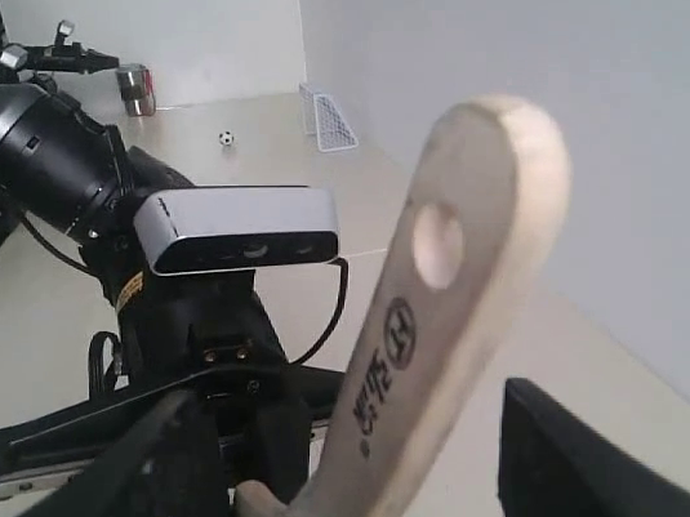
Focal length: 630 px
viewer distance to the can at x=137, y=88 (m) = 1.92
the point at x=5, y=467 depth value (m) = 0.19
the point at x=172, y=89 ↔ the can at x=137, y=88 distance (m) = 0.12
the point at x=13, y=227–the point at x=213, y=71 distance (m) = 1.05
